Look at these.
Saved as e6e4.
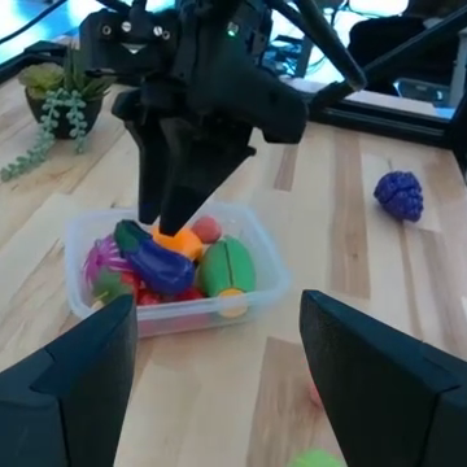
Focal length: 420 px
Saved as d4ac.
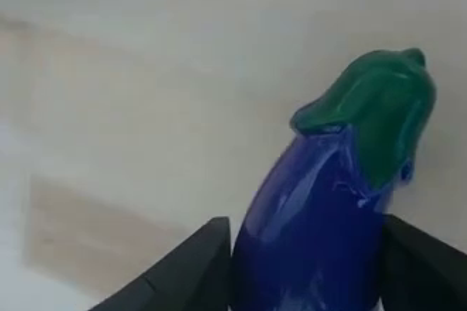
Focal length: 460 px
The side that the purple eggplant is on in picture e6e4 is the left.
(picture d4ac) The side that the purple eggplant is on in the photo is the right.
